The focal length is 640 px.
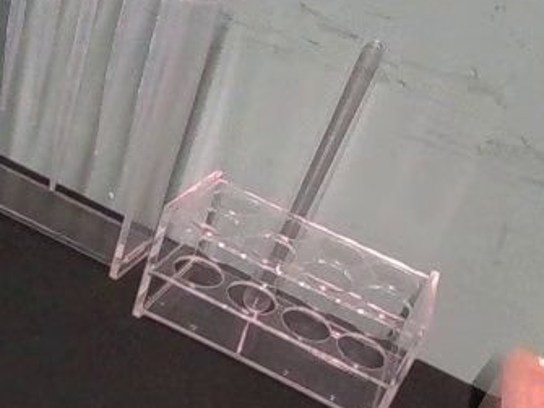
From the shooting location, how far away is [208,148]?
1.398ft

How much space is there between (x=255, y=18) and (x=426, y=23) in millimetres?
101

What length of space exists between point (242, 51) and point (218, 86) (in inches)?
1.10

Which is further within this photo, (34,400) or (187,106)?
(187,106)

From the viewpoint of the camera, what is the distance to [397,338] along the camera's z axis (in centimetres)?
41.0

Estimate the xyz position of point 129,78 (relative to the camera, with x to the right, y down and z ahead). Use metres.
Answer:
(-0.093, -0.081, 0.425)

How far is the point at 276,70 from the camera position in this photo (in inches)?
15.59

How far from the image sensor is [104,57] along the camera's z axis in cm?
42.4

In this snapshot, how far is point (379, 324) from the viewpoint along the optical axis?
1.361 feet

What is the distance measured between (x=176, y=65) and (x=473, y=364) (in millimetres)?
272

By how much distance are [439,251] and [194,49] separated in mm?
194

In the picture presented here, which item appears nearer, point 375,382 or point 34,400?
point 34,400

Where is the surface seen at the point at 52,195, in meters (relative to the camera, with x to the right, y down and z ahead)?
(-0.150, -0.005, 0.444)

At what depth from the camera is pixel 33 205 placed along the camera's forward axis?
0.43 m

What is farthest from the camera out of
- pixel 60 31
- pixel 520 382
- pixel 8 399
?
pixel 60 31

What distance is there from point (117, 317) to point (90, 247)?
6.6cm

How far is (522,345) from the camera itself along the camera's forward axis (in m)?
0.40

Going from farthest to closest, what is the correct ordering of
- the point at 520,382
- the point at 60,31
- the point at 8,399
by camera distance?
the point at 60,31 → the point at 520,382 → the point at 8,399

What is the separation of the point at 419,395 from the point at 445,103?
7.06 inches

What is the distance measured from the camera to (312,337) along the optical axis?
0.39m

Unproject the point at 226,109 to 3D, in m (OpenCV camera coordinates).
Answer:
(-0.029, -0.060, 0.414)

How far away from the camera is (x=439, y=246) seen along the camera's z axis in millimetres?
396
